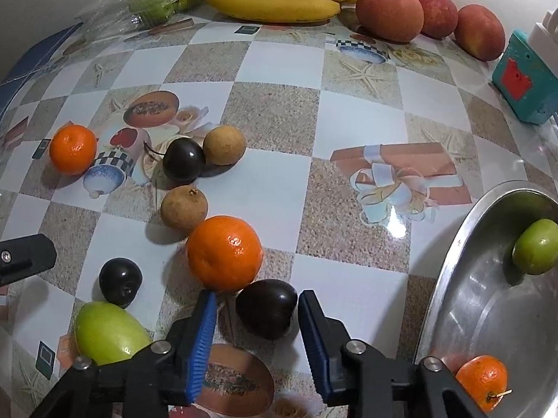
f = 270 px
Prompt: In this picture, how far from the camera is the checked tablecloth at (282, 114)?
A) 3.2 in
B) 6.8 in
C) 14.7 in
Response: B

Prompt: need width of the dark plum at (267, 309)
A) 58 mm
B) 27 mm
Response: B

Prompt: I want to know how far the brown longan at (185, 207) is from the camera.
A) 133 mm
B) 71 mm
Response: A

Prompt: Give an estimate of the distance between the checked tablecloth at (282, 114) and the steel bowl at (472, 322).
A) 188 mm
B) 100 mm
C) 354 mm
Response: A

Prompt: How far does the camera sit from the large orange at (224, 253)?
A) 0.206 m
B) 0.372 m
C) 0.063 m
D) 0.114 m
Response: D

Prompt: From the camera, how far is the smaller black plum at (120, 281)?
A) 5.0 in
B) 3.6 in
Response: A

